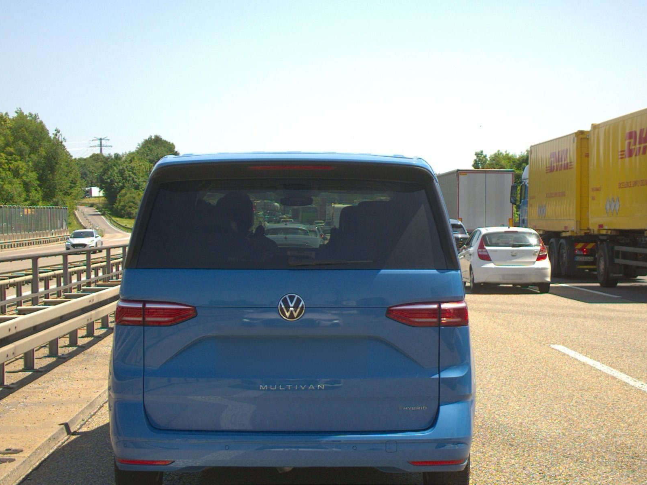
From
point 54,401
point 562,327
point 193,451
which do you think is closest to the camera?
point 193,451

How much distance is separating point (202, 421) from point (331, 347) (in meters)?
0.72

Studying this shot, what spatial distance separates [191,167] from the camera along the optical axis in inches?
268

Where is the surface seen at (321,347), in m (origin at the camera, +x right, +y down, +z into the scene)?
(-0.01, 0.51, 6.73)

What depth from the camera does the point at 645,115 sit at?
30.6m

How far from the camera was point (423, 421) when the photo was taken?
22.1ft

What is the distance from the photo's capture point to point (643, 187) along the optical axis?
30.7 m

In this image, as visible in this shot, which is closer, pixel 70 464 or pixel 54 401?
pixel 70 464

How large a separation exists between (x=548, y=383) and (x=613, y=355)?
10.4 ft

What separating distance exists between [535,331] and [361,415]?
13.3 m

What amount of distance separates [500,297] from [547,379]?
15.2 metres

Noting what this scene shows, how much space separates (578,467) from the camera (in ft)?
28.7

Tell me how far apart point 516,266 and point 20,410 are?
2074cm

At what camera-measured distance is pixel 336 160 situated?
742cm

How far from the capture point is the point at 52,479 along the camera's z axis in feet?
26.9

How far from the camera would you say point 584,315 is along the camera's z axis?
23403mm

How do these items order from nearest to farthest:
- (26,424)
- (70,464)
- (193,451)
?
(193,451), (70,464), (26,424)

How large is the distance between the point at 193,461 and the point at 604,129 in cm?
2919

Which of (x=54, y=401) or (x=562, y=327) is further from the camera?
(x=562, y=327)

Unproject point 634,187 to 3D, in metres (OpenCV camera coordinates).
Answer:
(7.09, -1.25, 31.62)

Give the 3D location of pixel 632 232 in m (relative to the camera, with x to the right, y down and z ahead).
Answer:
(7.27, -0.23, 32.58)

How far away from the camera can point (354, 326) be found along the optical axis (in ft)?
21.9

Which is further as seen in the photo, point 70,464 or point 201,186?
point 70,464
